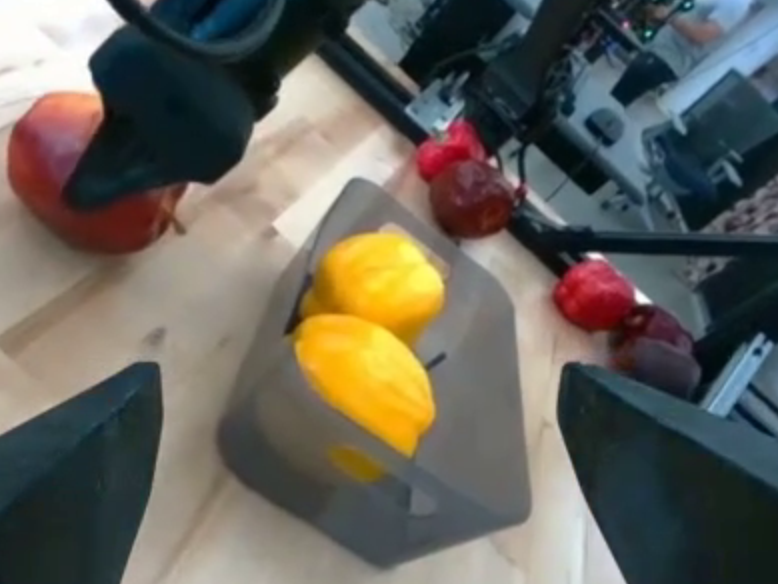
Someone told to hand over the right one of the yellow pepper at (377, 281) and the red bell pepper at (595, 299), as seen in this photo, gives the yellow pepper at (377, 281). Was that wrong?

yes

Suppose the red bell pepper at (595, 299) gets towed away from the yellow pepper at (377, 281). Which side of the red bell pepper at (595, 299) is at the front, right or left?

right

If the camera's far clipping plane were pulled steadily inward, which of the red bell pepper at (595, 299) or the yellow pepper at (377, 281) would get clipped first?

the red bell pepper

